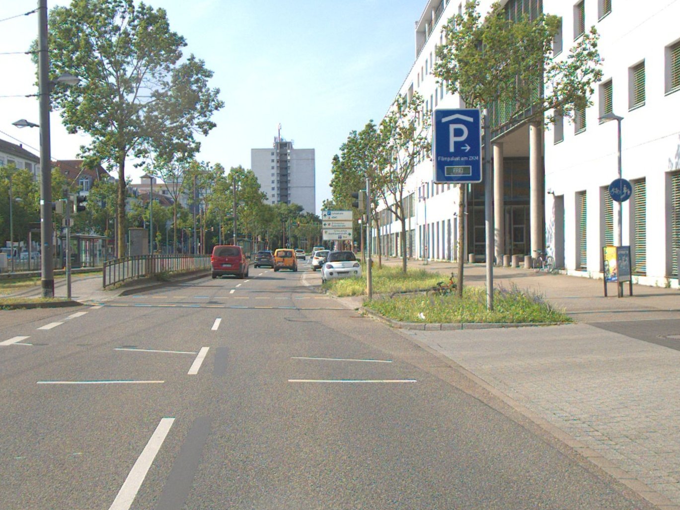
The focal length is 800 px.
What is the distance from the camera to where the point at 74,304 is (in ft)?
72.9

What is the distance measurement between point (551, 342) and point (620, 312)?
434 cm

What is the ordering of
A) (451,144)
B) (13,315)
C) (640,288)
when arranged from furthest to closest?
(640,288)
(13,315)
(451,144)

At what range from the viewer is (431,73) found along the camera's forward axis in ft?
68.5

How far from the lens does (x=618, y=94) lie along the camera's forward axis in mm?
28578

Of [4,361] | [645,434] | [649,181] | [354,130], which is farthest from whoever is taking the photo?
[354,130]

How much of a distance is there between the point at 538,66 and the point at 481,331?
7.42 m

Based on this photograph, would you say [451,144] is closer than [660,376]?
No

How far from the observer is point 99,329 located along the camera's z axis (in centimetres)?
1592

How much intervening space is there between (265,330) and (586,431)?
9648 mm

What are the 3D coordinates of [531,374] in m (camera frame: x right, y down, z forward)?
(2.45, 1.45, 10.41)

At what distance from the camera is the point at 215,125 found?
32.6 meters

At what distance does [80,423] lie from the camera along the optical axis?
7081mm

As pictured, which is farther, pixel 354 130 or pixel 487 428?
pixel 354 130

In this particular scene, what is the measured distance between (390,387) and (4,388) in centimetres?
442

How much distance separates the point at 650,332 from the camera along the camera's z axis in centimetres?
1381

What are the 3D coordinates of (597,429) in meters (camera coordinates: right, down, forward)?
(2.29, 1.48, 7.27)

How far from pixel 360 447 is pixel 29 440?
276 cm

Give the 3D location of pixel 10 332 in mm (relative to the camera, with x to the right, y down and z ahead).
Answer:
(-6416, 1438, 15326)

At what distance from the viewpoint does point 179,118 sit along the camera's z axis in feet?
103

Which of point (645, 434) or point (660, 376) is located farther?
point (660, 376)

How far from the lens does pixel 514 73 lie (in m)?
20.3

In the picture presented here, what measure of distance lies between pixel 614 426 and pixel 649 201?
62.8 ft
